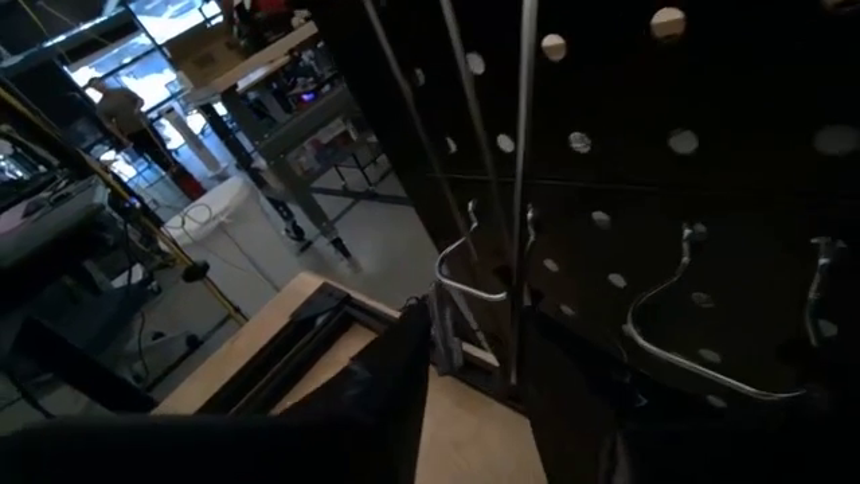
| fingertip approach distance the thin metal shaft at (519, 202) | 7.4 cm |
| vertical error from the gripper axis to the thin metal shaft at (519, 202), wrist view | Up 1.0 cm |
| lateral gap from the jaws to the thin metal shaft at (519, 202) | Right 2.3 cm |
